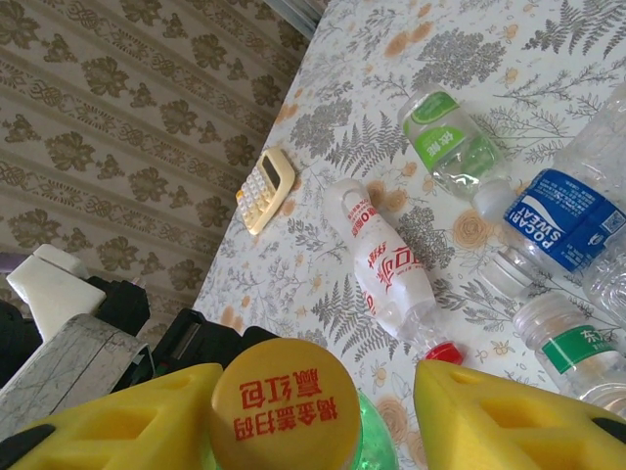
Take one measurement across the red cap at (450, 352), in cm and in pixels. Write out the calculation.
Physical size ≈ 2.6 cm
Edges: (431, 349), (462, 354)
Size in pixels = √((462 − 431)² + (354 − 349)²) = 31 px
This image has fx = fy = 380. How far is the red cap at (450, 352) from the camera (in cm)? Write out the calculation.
Depth = focal length × physical size / size in pixels = 380 × 2.6 / 31 = 31.9 cm
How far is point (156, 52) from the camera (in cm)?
68.4
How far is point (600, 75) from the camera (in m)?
0.315
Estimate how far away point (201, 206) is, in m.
0.784
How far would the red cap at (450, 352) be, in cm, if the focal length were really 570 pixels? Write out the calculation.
Depth = focal length × physical size / size in pixels = 570 × 2.6 / 31 = 47.8 cm
